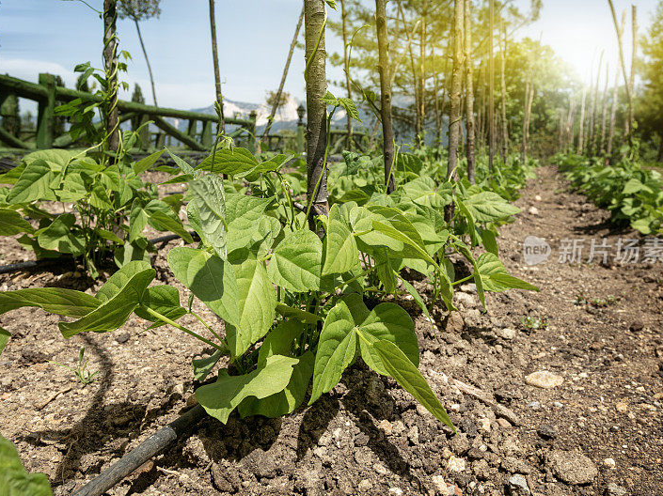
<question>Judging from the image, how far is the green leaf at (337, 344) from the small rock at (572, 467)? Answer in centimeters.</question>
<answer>About 29.8 cm</answer>
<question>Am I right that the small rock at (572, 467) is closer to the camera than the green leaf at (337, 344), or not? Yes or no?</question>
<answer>No</answer>
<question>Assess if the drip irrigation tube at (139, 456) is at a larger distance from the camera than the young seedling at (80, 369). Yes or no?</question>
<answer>No</answer>
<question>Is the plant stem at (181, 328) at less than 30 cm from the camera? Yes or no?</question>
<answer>No</answer>
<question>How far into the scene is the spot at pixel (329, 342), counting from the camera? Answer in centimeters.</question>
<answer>About 41.1 cm</answer>
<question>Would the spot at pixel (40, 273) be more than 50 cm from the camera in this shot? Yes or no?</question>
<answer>Yes</answer>
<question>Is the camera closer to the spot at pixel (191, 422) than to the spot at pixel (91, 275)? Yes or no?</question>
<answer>Yes</answer>
